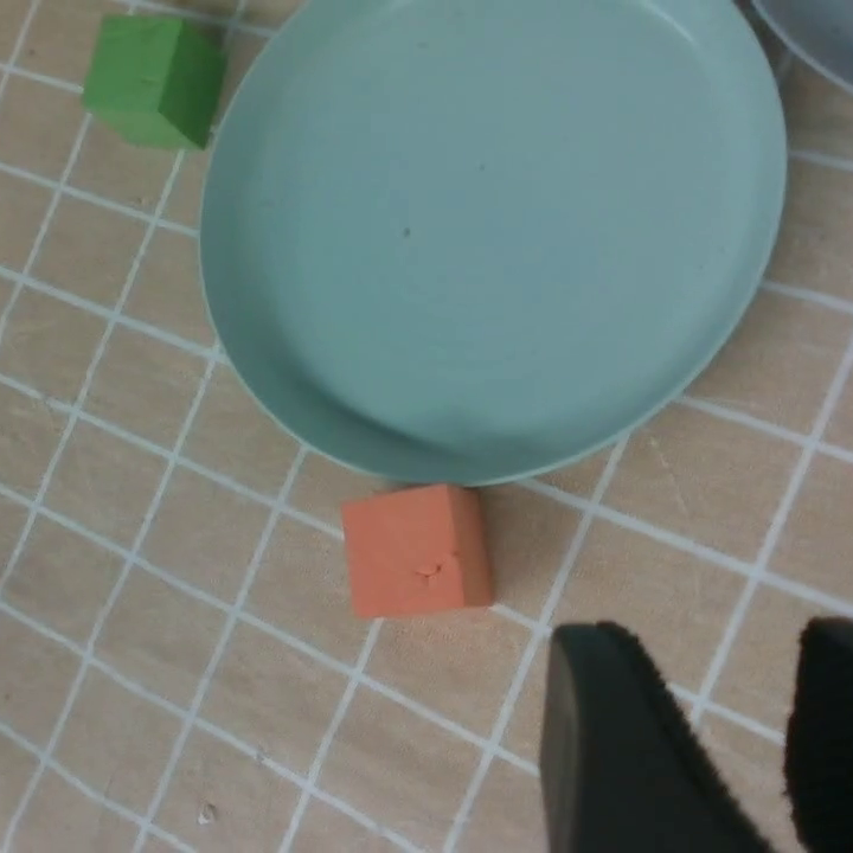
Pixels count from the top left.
The span of the orange-red block from edge to edge is 0.043 metres.
From where the picture was taken, the blue plate at (496, 179) is about 0.356 metres away.
Along the camera's viewing axis, the orange-red block is 0.313 metres out.
